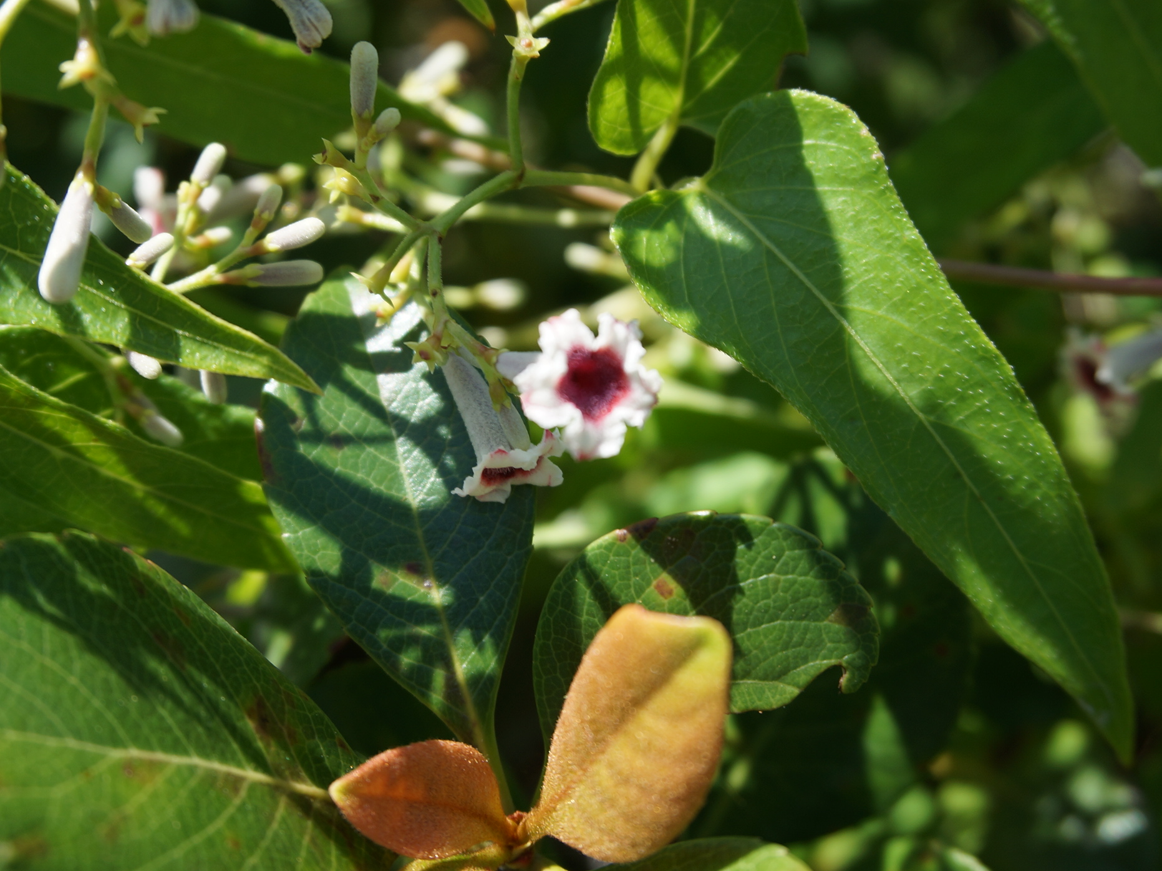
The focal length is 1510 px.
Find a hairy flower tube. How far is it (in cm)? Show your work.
Location: (585, 383)
Opposite edges: (504, 353), (645, 421)
Span in the image = sqrt((645 - 504)^2 + (421 - 353)^2) = 157 px
True span ≈ 1.1 cm
Distance from the camera = focal length * true span / span in the image = 1510 * 1.1 / 157 = 10.6 cm
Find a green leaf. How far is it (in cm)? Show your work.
Location: (884, 372)
Opposite edges: (720, 134), (1132, 734)
Span in the image = sqrt((1132 - 720)^2 + (734 - 134)^2) = 728 px
True span ≈ 5.1 cm
Distance from the camera = focal length * true span / span in the image = 1510 * 5.1 / 728 = 10.6 cm
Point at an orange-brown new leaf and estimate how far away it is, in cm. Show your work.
Location: (425, 800)
Opposite edges: (329, 790), (503, 808)
Span in the image = sqrt((503 - 329)^2 + (808 - 790)^2) = 175 px
True span ≈ 1.2 cm
Distance from the camera = focal length * true span / span in the image = 1510 * 1.2 / 175 = 10.4 cm
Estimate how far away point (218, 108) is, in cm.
14.0
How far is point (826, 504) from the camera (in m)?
0.131
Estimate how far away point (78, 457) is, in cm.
11.2
